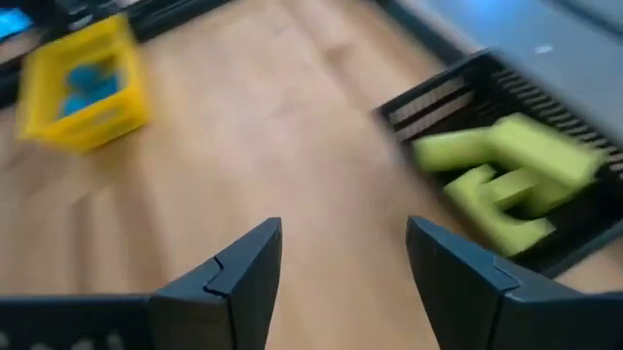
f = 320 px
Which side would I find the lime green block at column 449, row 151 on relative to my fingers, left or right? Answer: Right
